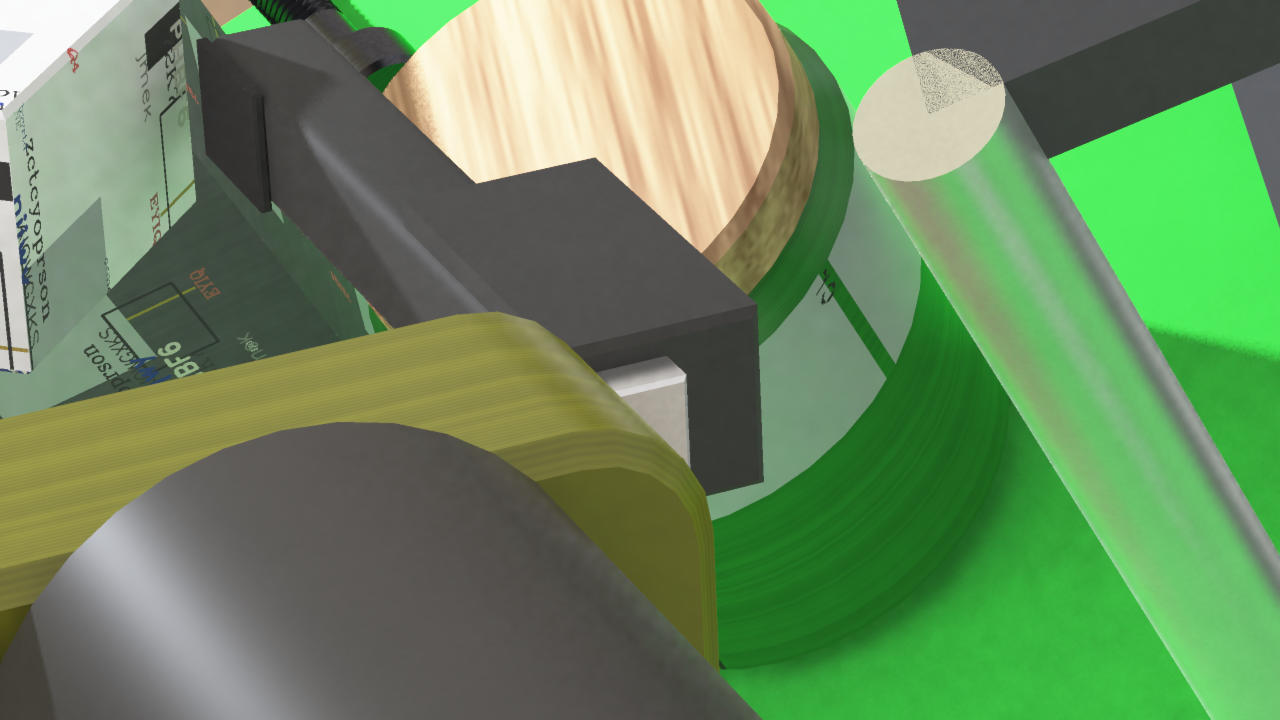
Pick the farther one: the point at (x=247, y=325) or the point at (x=190, y=403).
=> point at (x=247, y=325)
How much distance separates the camera from the point at (x=318, y=267)? (Unit: millimetres) Roughly is fine. Leave out the unit.
=> 1009
Find which of the point at (x=10, y=363) and the point at (x=50, y=689) lies farther from the camera.
=> point at (x=10, y=363)
Roughly how far is the point at (x=247, y=325) from the point at (x=10, y=363) in the actual scene? (Unit: millimetres) Roughly is fine. Leave out the unit.
=> 345
Please determine how far apart the point at (x=176, y=44) and the point at (x=50, y=689) are. (Unit: millimetres) Roughly is fine. Leave out the unit.
=> 178
